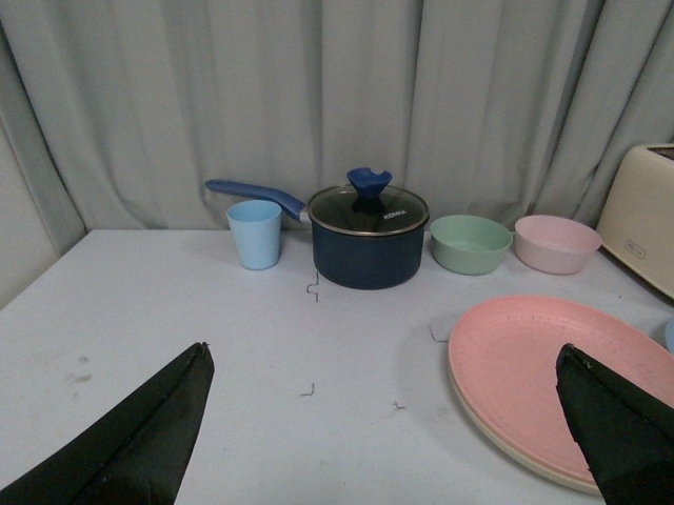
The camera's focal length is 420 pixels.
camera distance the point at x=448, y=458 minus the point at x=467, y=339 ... -10 cm
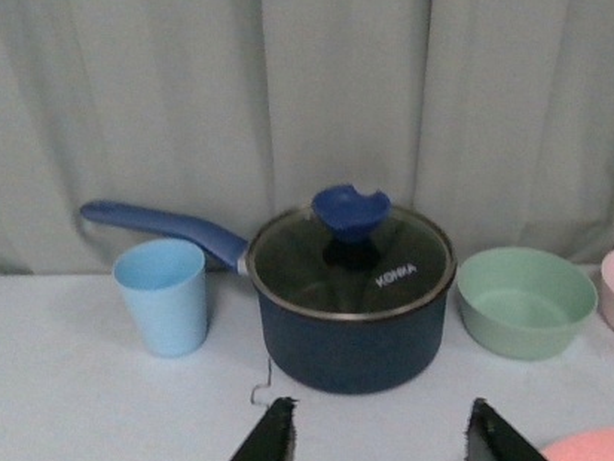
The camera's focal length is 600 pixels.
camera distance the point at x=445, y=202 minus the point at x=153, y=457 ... 12 cm
